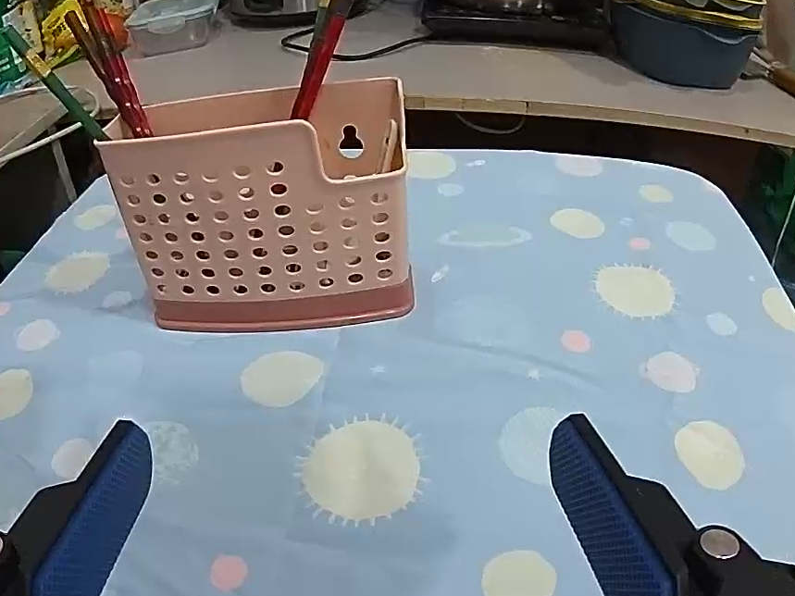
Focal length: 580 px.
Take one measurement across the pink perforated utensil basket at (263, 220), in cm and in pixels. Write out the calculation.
Actual span ≈ 16.1 cm
Opposite edges: (247, 91), (272, 330)
Span in the image = √((272 − 247)² + (330 − 91)²) = 240 px
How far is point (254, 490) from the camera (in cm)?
29.2
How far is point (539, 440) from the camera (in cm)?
29.7
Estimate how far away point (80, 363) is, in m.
0.377
